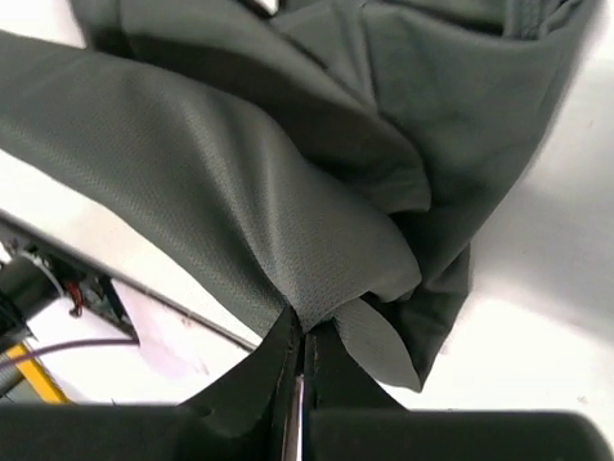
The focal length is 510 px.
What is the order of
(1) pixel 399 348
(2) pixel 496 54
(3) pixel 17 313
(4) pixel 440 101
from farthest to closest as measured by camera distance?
1. (3) pixel 17 313
2. (1) pixel 399 348
3. (4) pixel 440 101
4. (2) pixel 496 54

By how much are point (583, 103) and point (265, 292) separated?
0.120 metres

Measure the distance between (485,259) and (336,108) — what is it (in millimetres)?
94

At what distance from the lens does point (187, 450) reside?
0.035 metres

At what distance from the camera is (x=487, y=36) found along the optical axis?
0.539ft

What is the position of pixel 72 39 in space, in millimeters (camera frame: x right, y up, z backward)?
(-137, 112, -308)

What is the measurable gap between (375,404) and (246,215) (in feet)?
0.305

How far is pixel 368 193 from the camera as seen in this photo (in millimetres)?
219

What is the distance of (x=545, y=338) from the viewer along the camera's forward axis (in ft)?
0.750

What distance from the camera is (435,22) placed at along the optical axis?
0.172 meters

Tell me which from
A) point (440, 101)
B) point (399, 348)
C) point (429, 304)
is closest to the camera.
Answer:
point (440, 101)

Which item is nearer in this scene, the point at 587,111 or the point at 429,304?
the point at 587,111

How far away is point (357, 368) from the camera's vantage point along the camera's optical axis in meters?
0.094

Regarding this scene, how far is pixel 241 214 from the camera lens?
160 mm

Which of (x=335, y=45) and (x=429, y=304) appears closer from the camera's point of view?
(x=335, y=45)

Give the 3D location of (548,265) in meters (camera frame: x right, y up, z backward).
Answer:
(0.102, -0.015, -0.206)

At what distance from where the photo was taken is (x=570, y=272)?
20.1 centimetres

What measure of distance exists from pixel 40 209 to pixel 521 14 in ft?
1.581

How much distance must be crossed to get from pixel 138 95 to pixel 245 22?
0.189 feet

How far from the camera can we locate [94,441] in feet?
0.105

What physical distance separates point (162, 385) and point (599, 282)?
54.7 centimetres

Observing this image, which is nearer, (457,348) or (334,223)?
(334,223)

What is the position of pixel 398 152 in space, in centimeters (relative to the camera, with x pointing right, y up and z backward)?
(3.7, 3.2, -20.6)
